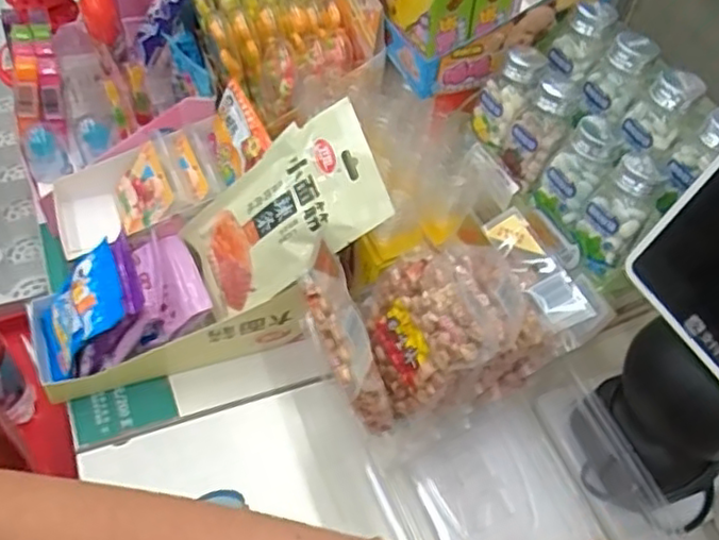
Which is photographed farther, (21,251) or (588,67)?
(21,251)

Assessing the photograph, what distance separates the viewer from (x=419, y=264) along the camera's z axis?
0.47 metres

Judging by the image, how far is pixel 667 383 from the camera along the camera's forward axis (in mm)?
432

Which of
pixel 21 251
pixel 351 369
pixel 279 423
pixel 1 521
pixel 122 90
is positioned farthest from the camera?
pixel 21 251

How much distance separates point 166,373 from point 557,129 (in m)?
0.35

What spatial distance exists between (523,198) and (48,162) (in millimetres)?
413

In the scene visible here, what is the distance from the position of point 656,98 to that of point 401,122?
19.4 centimetres

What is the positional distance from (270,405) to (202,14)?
0.35 metres

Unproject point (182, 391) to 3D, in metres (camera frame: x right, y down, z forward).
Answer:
(-0.141, 0.097, 0.557)

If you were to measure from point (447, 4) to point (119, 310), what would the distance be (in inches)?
12.51

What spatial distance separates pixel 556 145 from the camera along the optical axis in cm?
49.9

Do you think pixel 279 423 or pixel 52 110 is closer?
pixel 279 423

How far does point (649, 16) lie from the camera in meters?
1.47

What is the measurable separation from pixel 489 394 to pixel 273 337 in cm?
18.1

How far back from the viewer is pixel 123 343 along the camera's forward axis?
1.733 feet

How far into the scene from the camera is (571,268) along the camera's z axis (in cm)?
48.1

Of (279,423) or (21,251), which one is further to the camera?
(21,251)

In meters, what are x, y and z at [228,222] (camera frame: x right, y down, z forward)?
(-0.102, -0.037, 0.545)

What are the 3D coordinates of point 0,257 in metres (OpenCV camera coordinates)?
(-0.389, -0.013, 0.759)

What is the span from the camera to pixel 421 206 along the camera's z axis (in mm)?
510

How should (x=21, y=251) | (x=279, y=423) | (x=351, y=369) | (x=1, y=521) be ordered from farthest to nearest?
(x=21, y=251) → (x=279, y=423) → (x=351, y=369) → (x=1, y=521)

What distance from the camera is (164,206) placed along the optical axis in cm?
55.9

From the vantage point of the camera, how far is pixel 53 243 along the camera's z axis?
65.7cm
